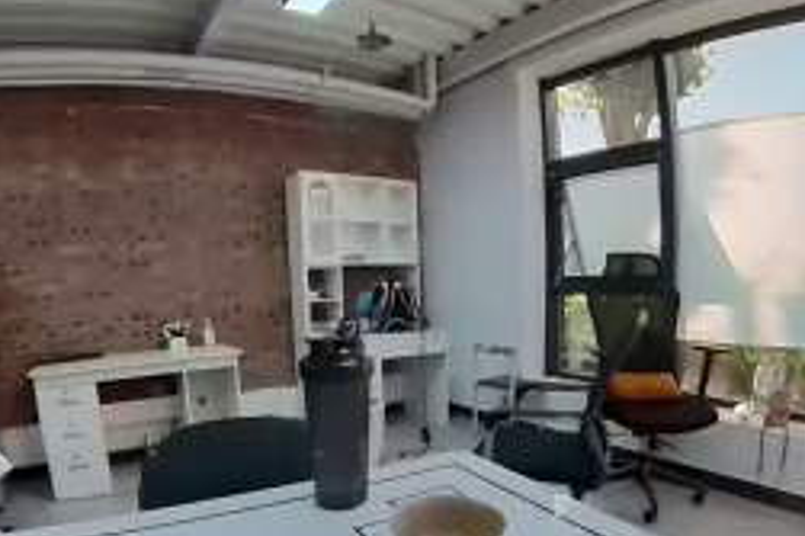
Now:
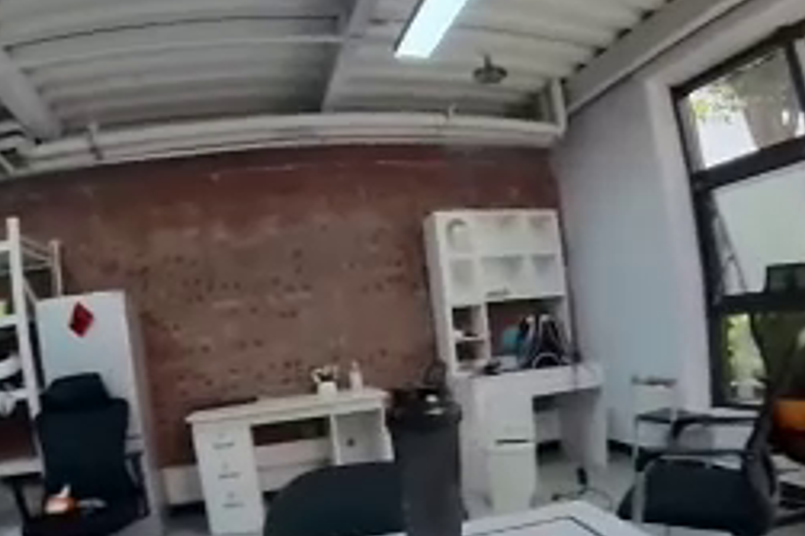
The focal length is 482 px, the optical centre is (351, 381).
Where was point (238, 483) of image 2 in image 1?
[84, 443]
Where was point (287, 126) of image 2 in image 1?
[156, 66]
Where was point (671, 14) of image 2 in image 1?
[554, 11]
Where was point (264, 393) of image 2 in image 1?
[111, 347]
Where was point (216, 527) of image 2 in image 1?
[60, 492]
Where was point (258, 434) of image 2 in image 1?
[104, 392]
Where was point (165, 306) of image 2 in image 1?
[5, 249]
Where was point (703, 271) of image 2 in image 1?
[548, 252]
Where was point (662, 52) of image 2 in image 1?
[538, 46]
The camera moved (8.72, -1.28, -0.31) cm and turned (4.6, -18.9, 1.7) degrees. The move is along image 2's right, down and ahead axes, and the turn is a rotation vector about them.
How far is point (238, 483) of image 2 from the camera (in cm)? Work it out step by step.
Match in image 1: (84, 443)
Lens distortion: too large to triangulate
Estimated depth ≈ 282.1 cm
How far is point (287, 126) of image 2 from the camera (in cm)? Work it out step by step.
Match in image 1: (156, 66)
Lens distortion: too large to triangulate
Estimated depth ≈ 290.0 cm
